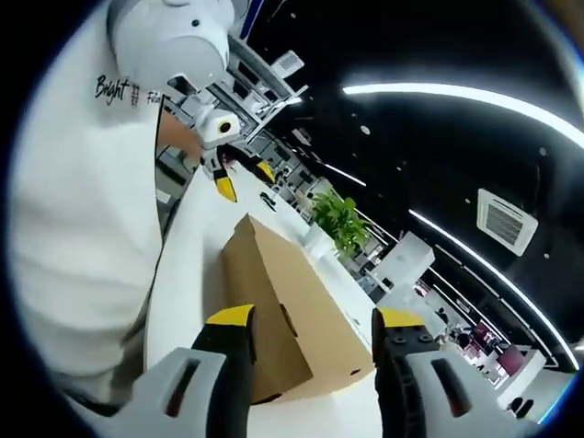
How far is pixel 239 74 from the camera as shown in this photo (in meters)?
2.441

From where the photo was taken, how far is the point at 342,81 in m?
2.449

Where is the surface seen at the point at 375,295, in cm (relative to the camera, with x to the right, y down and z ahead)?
(176.1, 164.6, 362.4)

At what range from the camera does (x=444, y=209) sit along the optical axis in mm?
2756

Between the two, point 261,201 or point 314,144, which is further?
point 314,144

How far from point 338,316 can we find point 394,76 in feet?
8.532

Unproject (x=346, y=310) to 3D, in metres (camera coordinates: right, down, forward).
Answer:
(0.182, 0.315, 0.594)

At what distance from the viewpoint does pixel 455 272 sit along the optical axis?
4006 millimetres

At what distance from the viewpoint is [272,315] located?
18.1cm

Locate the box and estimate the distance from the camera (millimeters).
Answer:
[274, 301], 190 millimeters

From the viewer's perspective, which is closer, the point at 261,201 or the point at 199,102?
the point at 261,201

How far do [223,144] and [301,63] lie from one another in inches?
96.11

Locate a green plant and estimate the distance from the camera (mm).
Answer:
(337, 219), 874 mm

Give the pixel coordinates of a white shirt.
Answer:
(82, 209)

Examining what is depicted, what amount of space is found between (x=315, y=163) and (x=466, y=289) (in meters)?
6.008

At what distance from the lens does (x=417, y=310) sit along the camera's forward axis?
36.79 inches

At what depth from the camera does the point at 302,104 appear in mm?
4077

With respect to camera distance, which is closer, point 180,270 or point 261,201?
point 180,270

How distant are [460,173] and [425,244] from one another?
3657 millimetres

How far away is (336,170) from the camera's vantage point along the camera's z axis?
5.346 meters
